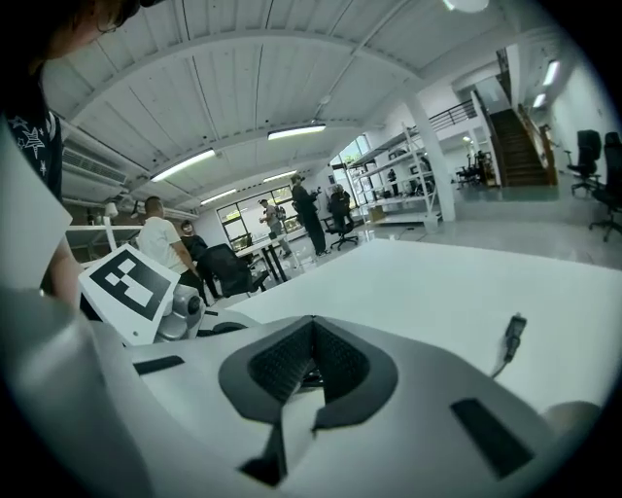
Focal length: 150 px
the spot at <448, 214> camera depth (m): 2.13
the spot at <224, 175> camera distance (m): 3.59
the spot at <182, 192> behind the spot at <392, 245> (depth) (m): 2.63
lens-to-spot at <256, 285> distance (m): 1.52
3D dist the spot at <256, 285> to the spot at <224, 175> (m): 3.74
